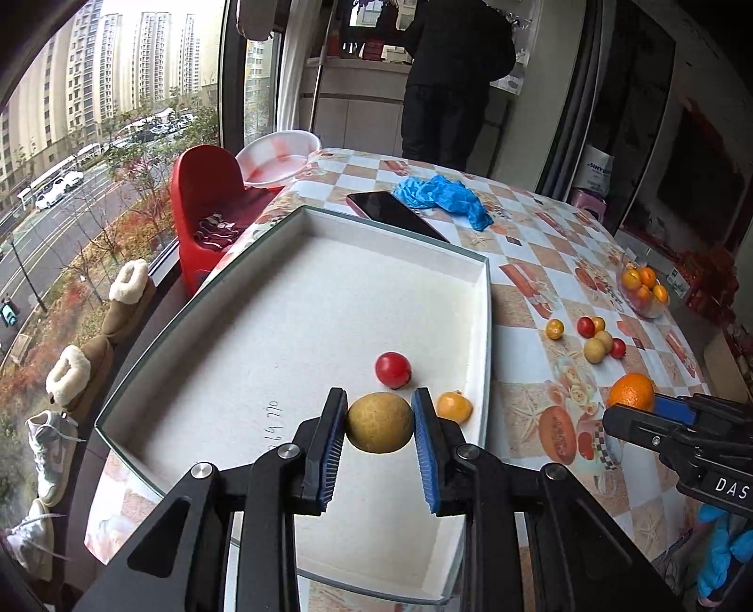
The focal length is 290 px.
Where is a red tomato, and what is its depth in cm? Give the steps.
Pixel: (393, 370)
Edges: (374, 370), (411, 370)
Size in pixels = 411 − 374 = 37 px
True size ≈ 2.4 cm
Distance from the camera = focal length × true size ÷ size in pixels = 290 × 2.4 ÷ 37 = 18.8 cm
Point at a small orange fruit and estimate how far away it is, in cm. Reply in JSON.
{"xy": [453, 406], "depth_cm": 17.4}
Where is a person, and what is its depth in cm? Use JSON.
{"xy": [452, 80], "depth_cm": 87.1}
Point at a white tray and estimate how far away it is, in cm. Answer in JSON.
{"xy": [301, 292], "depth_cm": 24.7}
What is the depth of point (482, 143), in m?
1.343
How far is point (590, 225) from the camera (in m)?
0.561
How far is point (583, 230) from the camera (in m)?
0.527
